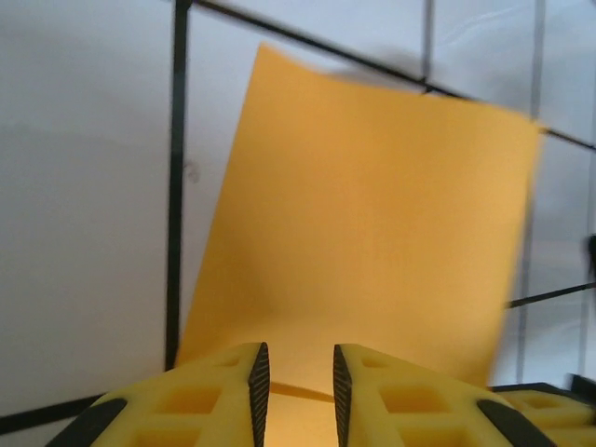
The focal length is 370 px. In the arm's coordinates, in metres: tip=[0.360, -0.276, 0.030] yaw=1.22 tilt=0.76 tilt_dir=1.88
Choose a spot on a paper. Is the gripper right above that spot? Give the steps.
Paper: pixel (367, 225)
Where the gripper would land: (259, 338)
Gap right in the picture ≈ 0.043 m
Gap up in the picture ≈ 0.033 m
Picture right, in the arm's axes = (cos(yaw), sin(yaw)) = (cos(1.22), sin(1.22)) = (0.344, 0.939)
Picture up, in the arm's axes = (-sin(yaw), cos(yaw)) = (-0.939, 0.344)
Move = gap right × picture right + gap up × picture up = 0.043 × (0.344, 0.939) + 0.033 × (-0.939, 0.344) = (-0.016, 0.052) m
New position = tip + move = (0.360, -0.276) + (-0.016, 0.052) = (0.344, -0.224) m
Distance to move = √((-0.016)² + 0.052²) = 0.054 m
Lined up (within 0.02 m)? 0.054 ≥ 0.02, so no
